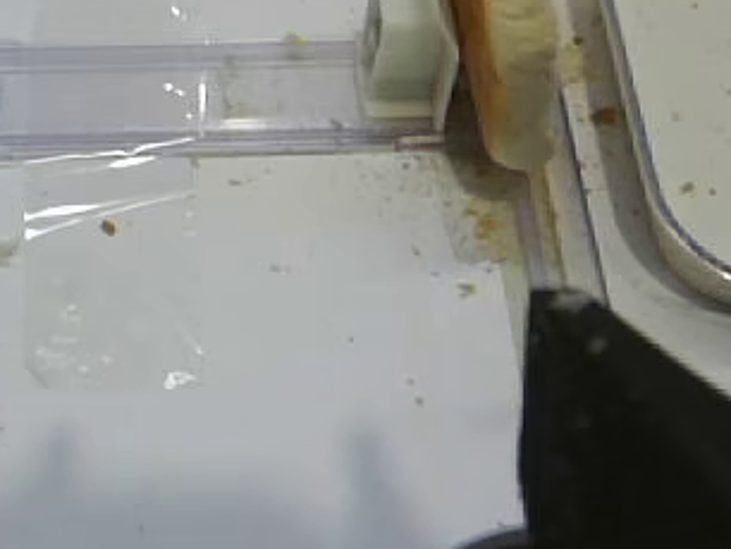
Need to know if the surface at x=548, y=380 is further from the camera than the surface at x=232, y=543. No.
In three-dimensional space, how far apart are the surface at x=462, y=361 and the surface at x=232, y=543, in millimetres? Roughly 70mm.
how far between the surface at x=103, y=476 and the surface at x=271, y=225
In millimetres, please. Roughly 76mm.
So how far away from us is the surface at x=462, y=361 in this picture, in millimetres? Roughly 296mm.
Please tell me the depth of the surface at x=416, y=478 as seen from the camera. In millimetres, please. Roughly 284mm.
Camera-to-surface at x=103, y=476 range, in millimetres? Roughly 275mm.
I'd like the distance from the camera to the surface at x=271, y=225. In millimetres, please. Roughly 307mm.
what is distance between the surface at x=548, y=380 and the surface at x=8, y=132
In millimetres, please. Roughly 232mm.
